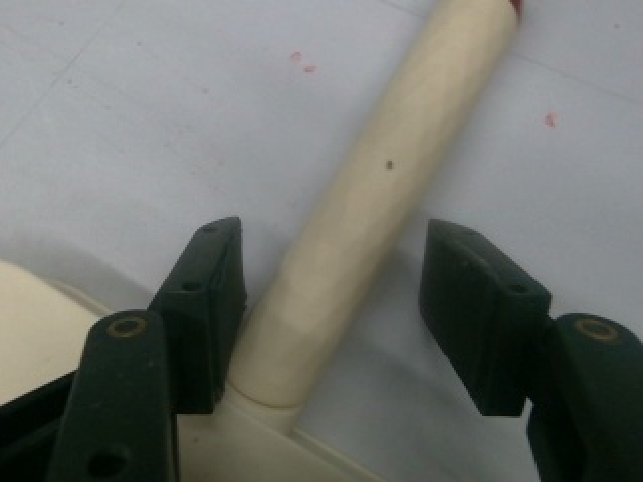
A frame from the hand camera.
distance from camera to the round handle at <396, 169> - 11.2 centimetres
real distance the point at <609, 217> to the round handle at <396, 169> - 6.1 centimetres
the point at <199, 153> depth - 12.4 centimetres
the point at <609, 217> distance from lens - 12.2 centimetres
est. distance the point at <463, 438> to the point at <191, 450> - 6.6 centimetres
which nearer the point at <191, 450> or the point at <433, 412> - The point at <191, 450>
